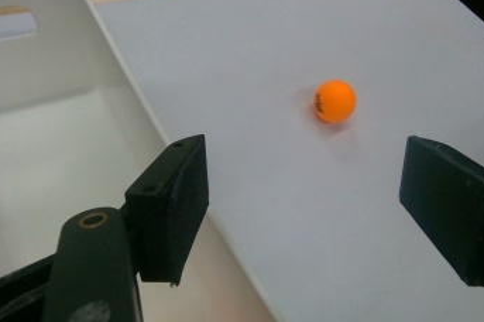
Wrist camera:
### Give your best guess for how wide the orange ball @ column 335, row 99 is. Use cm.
3.9 cm.

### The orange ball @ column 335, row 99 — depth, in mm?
281 mm.

